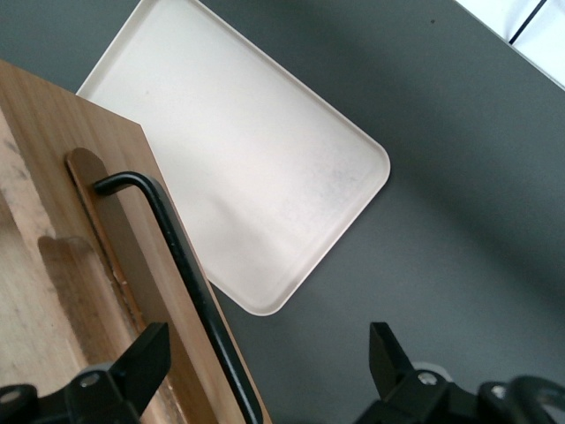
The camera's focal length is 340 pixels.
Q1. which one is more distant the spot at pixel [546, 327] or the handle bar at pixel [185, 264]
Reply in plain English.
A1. the spot at pixel [546, 327]

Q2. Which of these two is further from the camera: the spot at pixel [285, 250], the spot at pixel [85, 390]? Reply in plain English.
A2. I'd go with the spot at pixel [285, 250].

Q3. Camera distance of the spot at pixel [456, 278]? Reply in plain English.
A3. Maybe 16.9in.

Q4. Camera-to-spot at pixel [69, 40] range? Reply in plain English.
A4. 17.6in from the camera.

